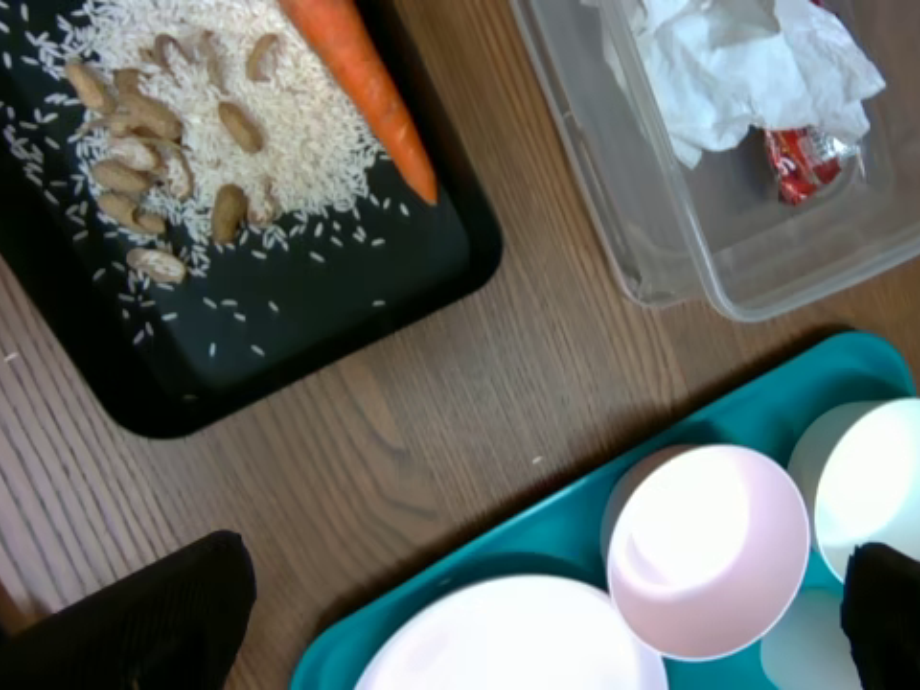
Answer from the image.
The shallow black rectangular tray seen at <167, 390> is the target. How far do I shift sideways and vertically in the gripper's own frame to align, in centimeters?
18.4cm to the left and 7.8cm down
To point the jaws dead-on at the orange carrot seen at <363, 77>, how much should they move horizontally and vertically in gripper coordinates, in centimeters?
8.5cm to the left and 5.8cm up
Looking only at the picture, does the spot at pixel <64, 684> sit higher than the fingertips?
No
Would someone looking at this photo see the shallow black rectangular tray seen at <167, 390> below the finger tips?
No
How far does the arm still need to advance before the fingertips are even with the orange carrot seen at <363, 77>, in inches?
Approximately 9.3in
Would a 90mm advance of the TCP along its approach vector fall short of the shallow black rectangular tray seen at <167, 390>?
Yes
